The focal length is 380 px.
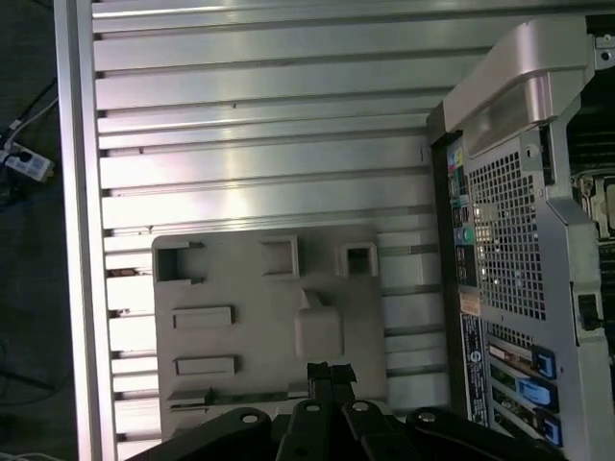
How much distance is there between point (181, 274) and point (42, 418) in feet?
3.930

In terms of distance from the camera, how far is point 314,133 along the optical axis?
37.8 centimetres

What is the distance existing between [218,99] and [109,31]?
131mm

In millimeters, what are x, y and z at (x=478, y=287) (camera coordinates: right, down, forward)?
(144, 44, 320)

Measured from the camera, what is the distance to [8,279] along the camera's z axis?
3.862 ft

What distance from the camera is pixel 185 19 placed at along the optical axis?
1.243 ft

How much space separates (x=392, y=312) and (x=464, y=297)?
0.226ft

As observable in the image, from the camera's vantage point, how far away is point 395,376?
37.2cm

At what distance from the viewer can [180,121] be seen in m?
0.376

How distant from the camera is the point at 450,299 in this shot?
14.10 inches

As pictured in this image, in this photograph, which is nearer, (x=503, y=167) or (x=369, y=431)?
(x=369, y=431)

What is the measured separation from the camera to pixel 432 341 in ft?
1.225

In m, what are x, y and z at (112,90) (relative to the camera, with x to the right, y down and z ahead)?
(-0.193, -0.144, 0.375)

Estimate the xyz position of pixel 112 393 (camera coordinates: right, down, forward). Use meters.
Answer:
(-0.189, 0.154, 0.366)

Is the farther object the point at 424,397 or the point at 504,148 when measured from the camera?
the point at 424,397

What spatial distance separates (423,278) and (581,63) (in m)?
0.218

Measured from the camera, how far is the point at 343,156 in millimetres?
378

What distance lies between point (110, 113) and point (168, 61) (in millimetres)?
77

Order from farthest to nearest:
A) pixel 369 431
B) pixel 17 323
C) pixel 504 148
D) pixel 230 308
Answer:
pixel 17 323 > pixel 230 308 > pixel 504 148 > pixel 369 431

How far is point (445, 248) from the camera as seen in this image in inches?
14.14

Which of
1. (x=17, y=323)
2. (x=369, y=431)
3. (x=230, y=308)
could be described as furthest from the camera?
(x=17, y=323)

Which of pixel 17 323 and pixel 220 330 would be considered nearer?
pixel 220 330

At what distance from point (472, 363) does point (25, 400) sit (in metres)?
1.373
